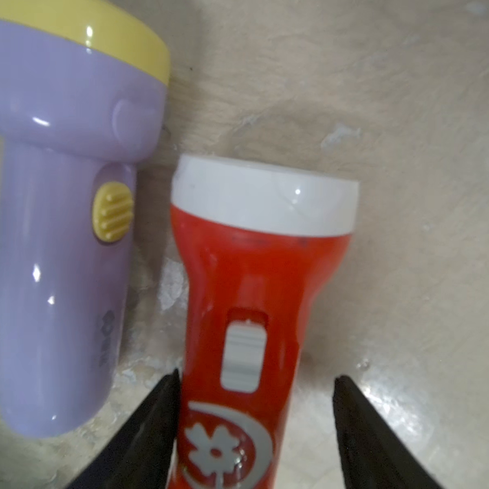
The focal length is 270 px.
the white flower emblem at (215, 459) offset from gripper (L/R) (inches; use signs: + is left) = 0.4
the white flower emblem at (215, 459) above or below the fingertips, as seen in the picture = below
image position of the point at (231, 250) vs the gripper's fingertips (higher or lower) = higher
